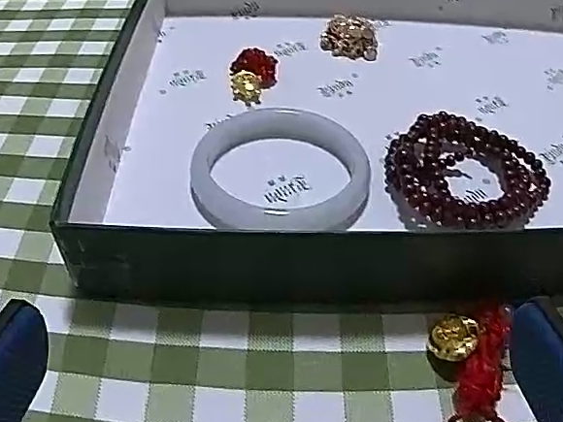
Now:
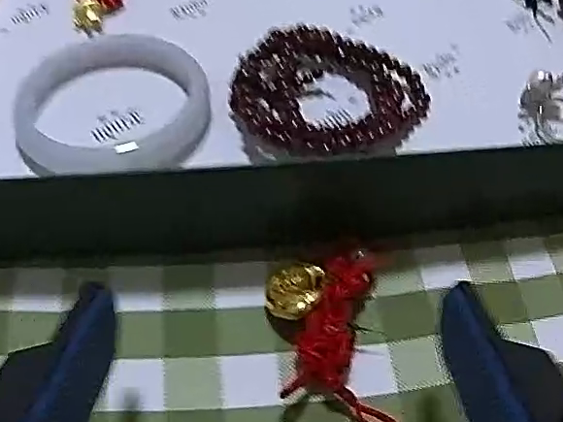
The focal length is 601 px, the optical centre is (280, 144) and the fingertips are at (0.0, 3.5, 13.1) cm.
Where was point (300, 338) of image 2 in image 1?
[461, 376]
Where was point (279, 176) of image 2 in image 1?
[435, 243]
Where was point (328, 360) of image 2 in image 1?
[486, 395]
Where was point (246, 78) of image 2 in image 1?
[403, 156]
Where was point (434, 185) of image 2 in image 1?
[556, 256]
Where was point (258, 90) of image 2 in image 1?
[412, 168]
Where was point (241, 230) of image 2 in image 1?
[403, 287]
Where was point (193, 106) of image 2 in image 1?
[357, 178]
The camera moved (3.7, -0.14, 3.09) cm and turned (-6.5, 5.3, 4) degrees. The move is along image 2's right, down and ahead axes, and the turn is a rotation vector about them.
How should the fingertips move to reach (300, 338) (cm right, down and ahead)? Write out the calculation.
Match in image 1: (461, 376)
Lens distortion: too large to triangulate
Estimated depth ≈ 14.4 cm
Right of the camera ≈ 0.5 cm
Down from the camera ≈ 4.8 cm
From the fingertips = (right, down, depth) − fingertips = (0.5, 4.8, 14.4) − (0.0, 3.5, 13.1) = (0.5, 1.3, 1.3) cm
Between the fingers? maybe
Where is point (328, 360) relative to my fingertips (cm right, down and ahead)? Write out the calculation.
Match in image 1: (486, 395)
Lens distortion: too large to triangulate
Estimated depth ≈ 13.7 cm
Right of the camera ≈ 1.1 cm
Down from the camera ≈ 5.2 cm
From the fingertips = (right, down, depth) − fingertips = (1.1, 5.2, 13.7) − (0.0, 3.5, 13.1) = (1.1, 1.7, 0.6) cm
Between the fingers? no
